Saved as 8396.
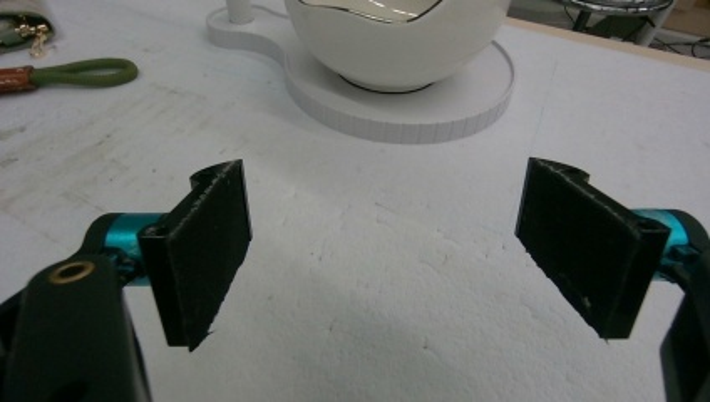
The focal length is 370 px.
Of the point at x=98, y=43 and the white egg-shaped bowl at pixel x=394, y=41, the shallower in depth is the white egg-shaped bowl at pixel x=394, y=41.
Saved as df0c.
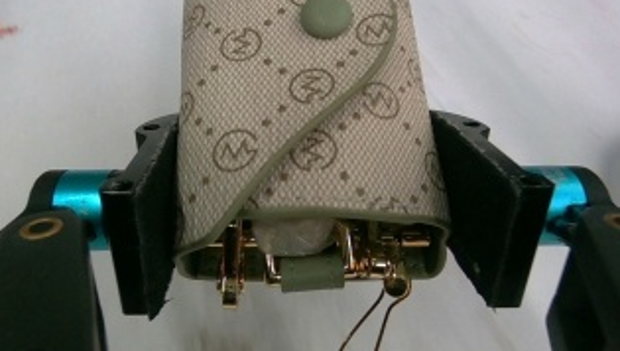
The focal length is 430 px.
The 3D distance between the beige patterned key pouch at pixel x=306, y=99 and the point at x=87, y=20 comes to 14.7 centimetres.
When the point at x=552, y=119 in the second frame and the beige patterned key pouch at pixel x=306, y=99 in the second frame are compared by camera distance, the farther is the point at x=552, y=119 in the second frame.
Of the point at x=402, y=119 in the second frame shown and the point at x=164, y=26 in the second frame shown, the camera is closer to the point at x=402, y=119 in the second frame shown.
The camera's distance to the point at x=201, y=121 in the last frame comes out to 8.8 centimetres.
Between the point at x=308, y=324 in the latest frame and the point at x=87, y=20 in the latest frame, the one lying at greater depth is the point at x=87, y=20 in the latest frame.
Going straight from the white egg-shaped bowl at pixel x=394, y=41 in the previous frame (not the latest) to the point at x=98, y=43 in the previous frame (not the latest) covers 26.7 centimetres.
